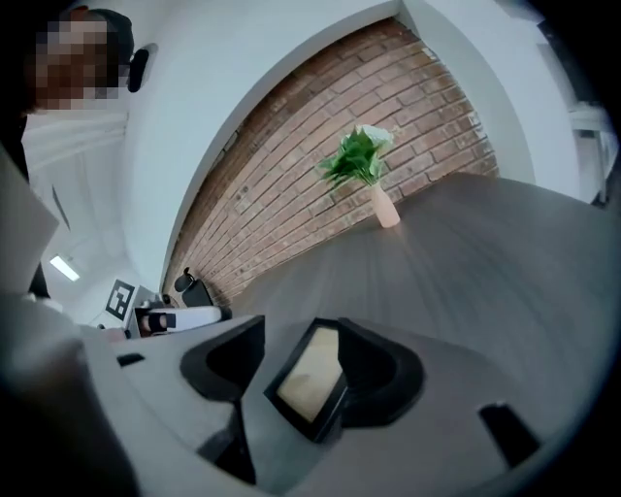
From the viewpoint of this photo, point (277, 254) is 83 centimetres away.
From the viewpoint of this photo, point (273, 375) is 20 centimetres away.
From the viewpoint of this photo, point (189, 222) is 101 centimetres away.
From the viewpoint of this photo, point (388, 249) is 31 centimetres away.
